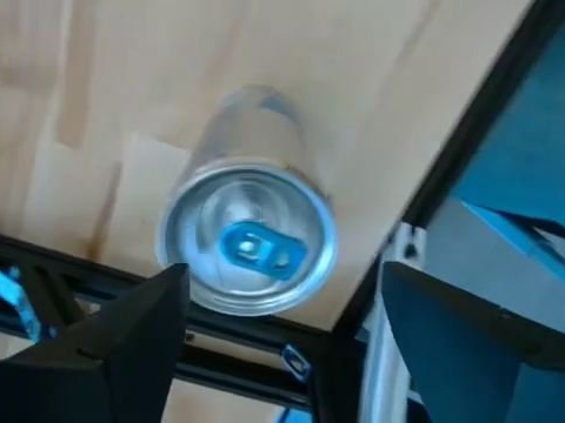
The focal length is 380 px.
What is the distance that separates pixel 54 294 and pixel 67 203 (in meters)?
0.060

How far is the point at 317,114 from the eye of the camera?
23.2 centimetres

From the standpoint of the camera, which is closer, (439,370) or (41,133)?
(439,370)

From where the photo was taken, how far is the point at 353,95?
0.750 ft

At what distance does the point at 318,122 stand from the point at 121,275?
17.5cm

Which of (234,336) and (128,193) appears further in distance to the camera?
(234,336)

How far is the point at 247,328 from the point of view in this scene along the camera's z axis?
28.4cm

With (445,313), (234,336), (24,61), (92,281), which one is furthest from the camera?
(234,336)

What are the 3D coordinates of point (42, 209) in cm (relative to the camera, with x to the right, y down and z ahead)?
(-16.2, -0.1, 24.5)

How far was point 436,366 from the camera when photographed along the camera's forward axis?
8.3 centimetres

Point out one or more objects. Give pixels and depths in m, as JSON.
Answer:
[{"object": "silver can", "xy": [248, 239], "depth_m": 0.106}]

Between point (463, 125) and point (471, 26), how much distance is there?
2.18 inches

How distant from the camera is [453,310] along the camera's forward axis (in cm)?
7.7

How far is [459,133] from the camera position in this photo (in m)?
0.244

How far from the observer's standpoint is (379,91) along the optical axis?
22.9cm

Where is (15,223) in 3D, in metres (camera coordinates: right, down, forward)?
(-0.184, 0.008, 0.248)

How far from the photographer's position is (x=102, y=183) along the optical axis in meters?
0.241

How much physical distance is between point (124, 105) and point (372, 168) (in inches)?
6.25
